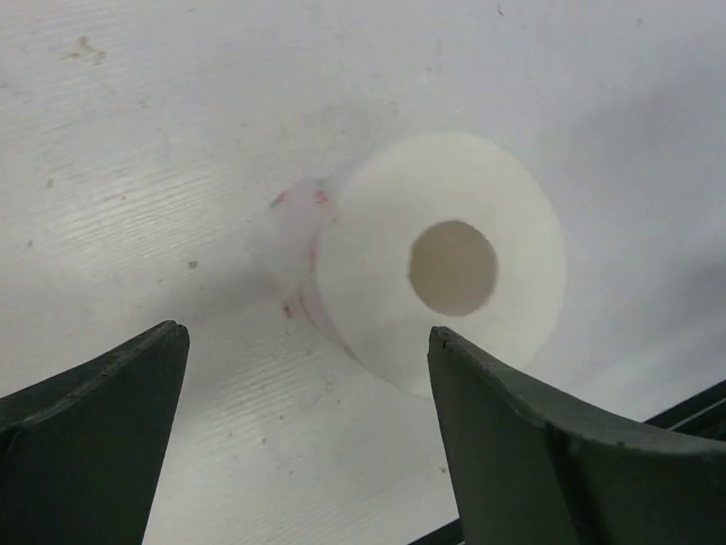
The z-distance from the camera to pixel (102, 369) is 0.098 metres.
Pixel (395, 288) and pixel (224, 394) sit about 0.148 metres from each other.
Relative to the camera, pixel (278, 367) sits at a depth of 0.294 metres.
Pixel (79, 31) has a depth from the camera of 0.251 metres.
